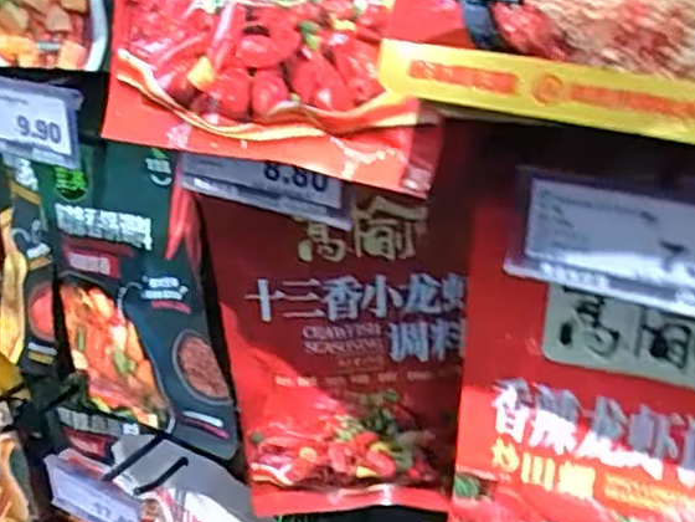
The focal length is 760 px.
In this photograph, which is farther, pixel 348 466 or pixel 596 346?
pixel 348 466

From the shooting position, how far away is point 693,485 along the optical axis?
363 mm

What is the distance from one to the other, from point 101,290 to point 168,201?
107 millimetres

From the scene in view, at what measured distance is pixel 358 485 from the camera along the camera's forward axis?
528 millimetres

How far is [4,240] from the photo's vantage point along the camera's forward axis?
745 mm

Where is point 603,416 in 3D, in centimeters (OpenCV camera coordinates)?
(12.5, 7.6, 37.6)

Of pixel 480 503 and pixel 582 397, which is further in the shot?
pixel 480 503

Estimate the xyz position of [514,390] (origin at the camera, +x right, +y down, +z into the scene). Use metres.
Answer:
(0.085, 0.066, 0.393)

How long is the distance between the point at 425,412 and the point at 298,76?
262 millimetres

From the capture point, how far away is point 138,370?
21.68 inches

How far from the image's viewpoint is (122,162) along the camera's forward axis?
490 millimetres

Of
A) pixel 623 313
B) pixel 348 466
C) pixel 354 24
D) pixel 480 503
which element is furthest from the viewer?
pixel 348 466

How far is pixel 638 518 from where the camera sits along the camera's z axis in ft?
1.23

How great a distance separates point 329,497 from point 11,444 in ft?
1.63

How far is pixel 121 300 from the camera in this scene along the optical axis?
1.769 ft

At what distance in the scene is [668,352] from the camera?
14.18 inches

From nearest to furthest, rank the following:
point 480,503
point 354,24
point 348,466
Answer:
point 354,24, point 480,503, point 348,466

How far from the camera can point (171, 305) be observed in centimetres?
51.7

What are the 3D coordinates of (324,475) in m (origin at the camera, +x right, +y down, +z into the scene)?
(-0.016, 0.147, 0.525)

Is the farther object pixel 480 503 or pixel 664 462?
pixel 480 503

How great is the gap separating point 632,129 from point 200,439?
39.7 centimetres

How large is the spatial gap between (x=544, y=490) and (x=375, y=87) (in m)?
0.22

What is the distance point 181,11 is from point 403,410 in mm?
283
